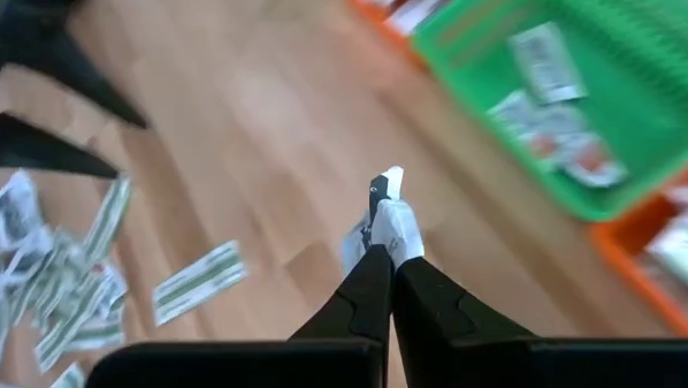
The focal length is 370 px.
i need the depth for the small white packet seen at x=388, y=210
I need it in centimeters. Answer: The depth is 10.9 centimeters.
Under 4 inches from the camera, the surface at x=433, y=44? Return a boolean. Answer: False
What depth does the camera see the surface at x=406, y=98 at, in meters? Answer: Approximately 0.285 meters.
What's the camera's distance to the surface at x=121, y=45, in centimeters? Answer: Roughly 42.9 centimeters from the viewpoint.
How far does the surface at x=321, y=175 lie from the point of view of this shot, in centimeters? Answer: I'd say 29.1 centimeters.
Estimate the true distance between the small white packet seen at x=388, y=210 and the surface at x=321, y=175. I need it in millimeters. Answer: ~186 millimeters
